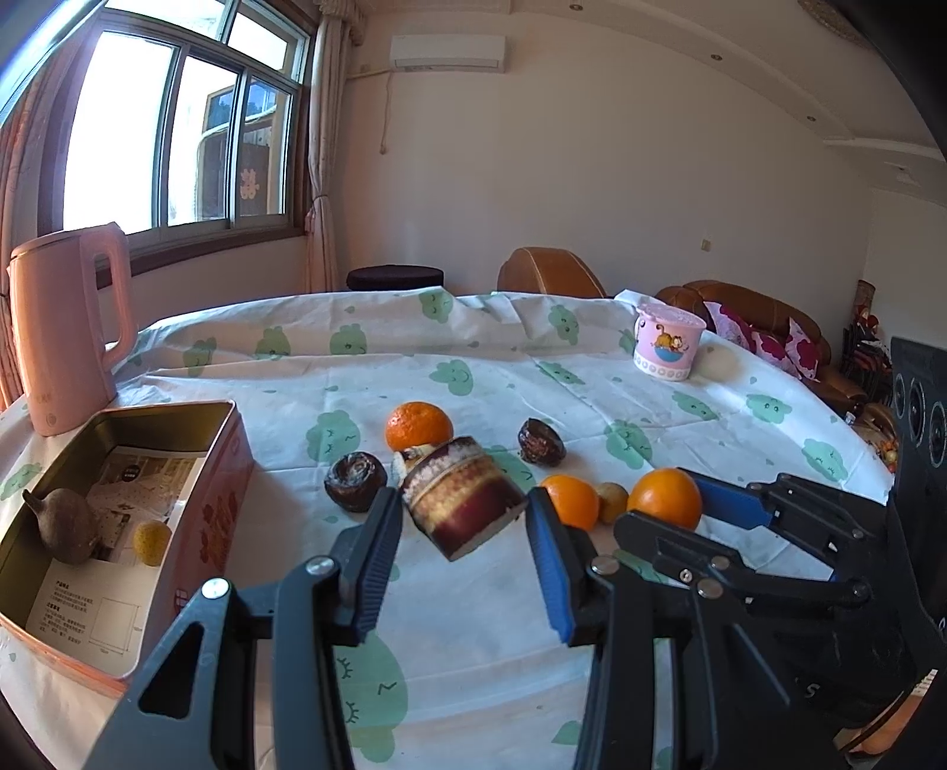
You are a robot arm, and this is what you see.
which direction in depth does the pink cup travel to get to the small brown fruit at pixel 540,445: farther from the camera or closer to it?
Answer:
closer
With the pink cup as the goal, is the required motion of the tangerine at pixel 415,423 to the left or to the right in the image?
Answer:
right
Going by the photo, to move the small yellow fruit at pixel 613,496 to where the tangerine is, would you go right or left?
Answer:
left
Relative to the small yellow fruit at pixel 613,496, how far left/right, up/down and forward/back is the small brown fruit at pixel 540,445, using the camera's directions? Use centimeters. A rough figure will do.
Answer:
4cm left, then 3cm up, then 4cm forward
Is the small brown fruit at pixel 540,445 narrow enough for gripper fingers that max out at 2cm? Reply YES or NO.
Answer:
NO
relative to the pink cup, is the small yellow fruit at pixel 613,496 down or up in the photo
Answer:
down
